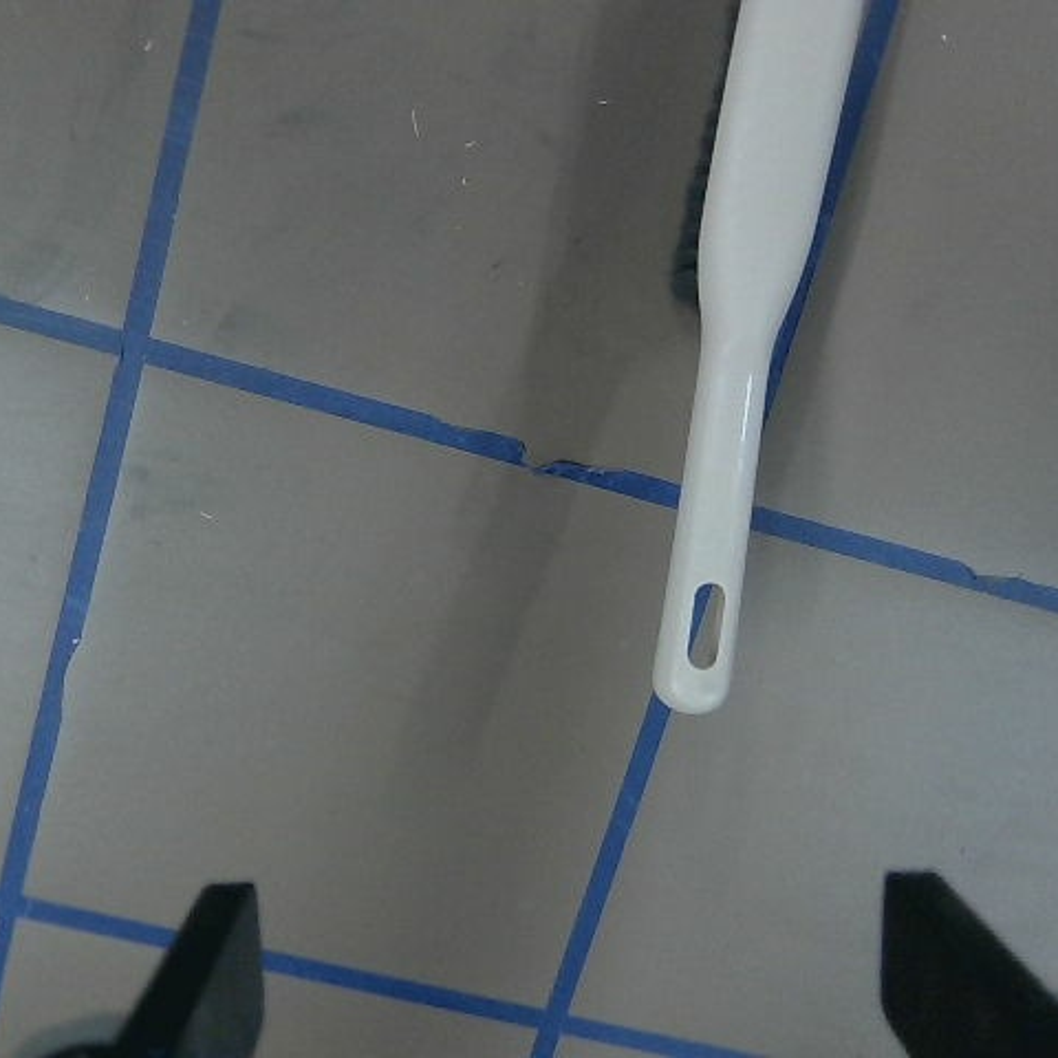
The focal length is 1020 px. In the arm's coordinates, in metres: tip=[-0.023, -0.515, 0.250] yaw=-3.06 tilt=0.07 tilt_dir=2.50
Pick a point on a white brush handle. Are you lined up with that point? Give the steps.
White brush handle: at (794, 45)
Where the gripper would land: (486, 587)
Gap right in the picture ≈ 0.100 m
Gap up in the picture ≈ 0.188 m
Picture right, in the arm's axes = (cos(yaw), sin(yaw)) = (cos(-3.06), sin(-3.06)) = (-0.997, -0.082)
Picture up, in the arm's axes = (-sin(yaw), cos(yaw)) = (0.082, -0.997)
Move = gap right × picture right + gap up × picture up = 0.100 × (-0.997, -0.082) + 0.188 × (0.082, -0.997) = (-0.084, -0.196) m
New position = tip + move = (-0.023, -0.515) + (-0.084, -0.196) = (-0.107, -0.711) m
Distance to move = √((-0.084)² + (-0.196)²) = 0.213 m
Lined up (within 0.02 m)? 0.213 ≥ 0.02, so no
